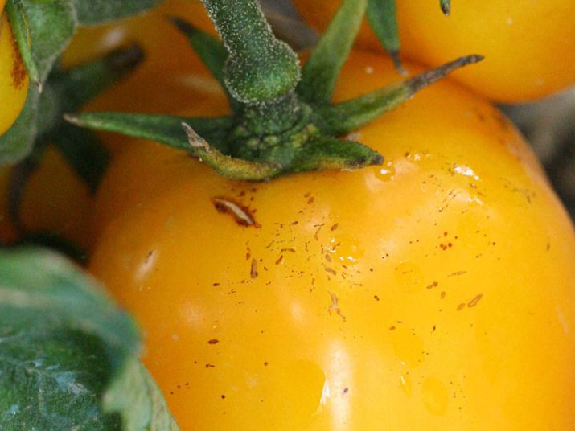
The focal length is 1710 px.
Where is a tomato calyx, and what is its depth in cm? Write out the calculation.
Position in the image: (284, 116)
Endpoints: (73, 123), (482, 57)
Size in pixels = sqrt((482 - 73)**2 + (123 - 57)**2) = 414 px
True size ~ 4.7 cm
Distance = focal length * true size / size in pixels = 1710 * 4.7 / 414 = 19.4 cm
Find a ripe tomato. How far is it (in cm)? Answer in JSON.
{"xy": [367, 379], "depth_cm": 18.5}
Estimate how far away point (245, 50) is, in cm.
18.3
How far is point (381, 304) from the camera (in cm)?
18.6
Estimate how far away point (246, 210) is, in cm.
18.8
